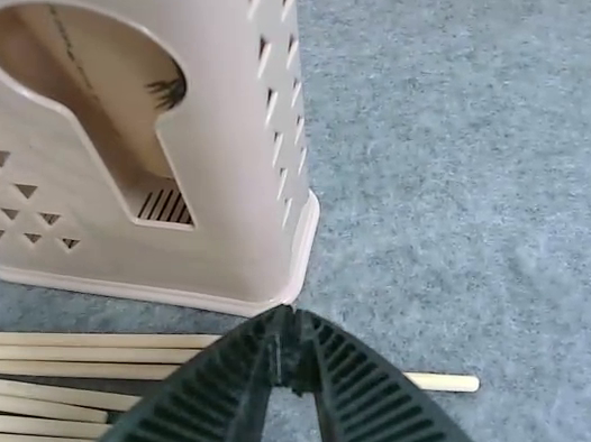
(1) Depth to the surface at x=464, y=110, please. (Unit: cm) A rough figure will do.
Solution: Approx. 27cm.
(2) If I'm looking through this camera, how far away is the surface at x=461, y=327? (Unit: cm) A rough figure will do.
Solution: Approx. 20cm.
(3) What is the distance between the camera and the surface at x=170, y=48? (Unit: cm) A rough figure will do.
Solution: Approx. 11cm.
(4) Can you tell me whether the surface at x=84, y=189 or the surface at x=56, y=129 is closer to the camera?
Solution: The surface at x=56, y=129.
